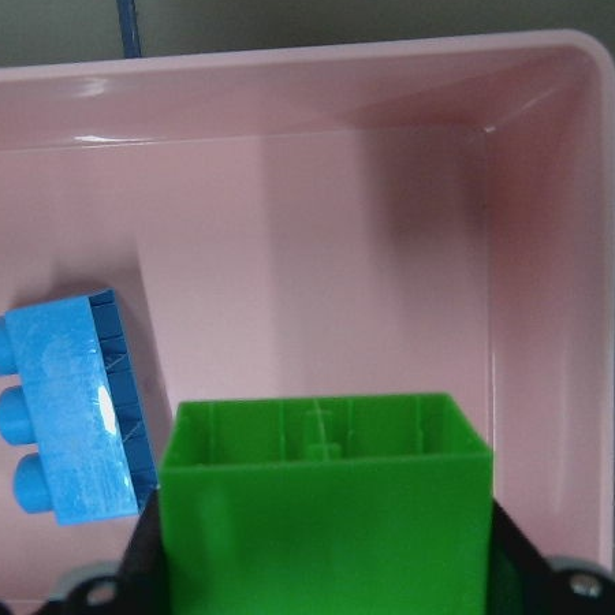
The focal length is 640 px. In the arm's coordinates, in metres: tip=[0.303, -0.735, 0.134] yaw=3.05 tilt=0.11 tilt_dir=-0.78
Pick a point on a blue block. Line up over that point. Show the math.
Blue block: at (74, 406)
Where the gripper would land: (317, 515)
Offset right in the image ≈ -0.099 m
Offset up in the image ≈ 0.007 m
Image right, in the arm's axes = (cos(yaw), sin(yaw)) = (cos(3.05), sin(3.05)) = (-0.996, 0.091)
Image up, in the arm's axes = (-sin(yaw), cos(yaw)) = (-0.091, -0.996)
Move = offset right × image right + offset up × image up = -0.099 × (-0.996, 0.091) + 0.007 × (-0.091, -0.996) = (0.098, -0.016) m
Target = tip + move = (0.303, -0.735) + (0.098, -0.016) = (0.401, -0.751) m
Length of the move = √(0.098² + (-0.016)²) = 0.099 m
Lined up to begin with (within 0.02 m)? 0.099 ≥ 0.02, so no
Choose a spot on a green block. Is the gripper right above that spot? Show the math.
Green block: at (336, 504)
Where the gripper would land: (317, 515)
Offset right in the image ≈ 0.004 m
Offset up in the image ≈ 0.019 m
Image right, in the arm's axes = (cos(yaw), sin(yaw)) = (cos(3.05), sin(3.05)) = (-0.996, 0.091)
Image up, in the arm's axes = (-sin(yaw), cos(yaw)) = (-0.091, -0.996)
Move = offset right × image right + offset up × image up = 0.004 × (-0.996, 0.091) + 0.019 × (-0.091, -0.996) = (-0.006, -0.019) m
Target = tip + move = (0.303, -0.735) + (-0.006, -0.019) = (0.297, -0.754) m
Length of the move = √((-0.006)² + (-0.019)²) = 0.01992 m
Lined up (within 0.02 m)? 0.01992 < 0.02, so yes
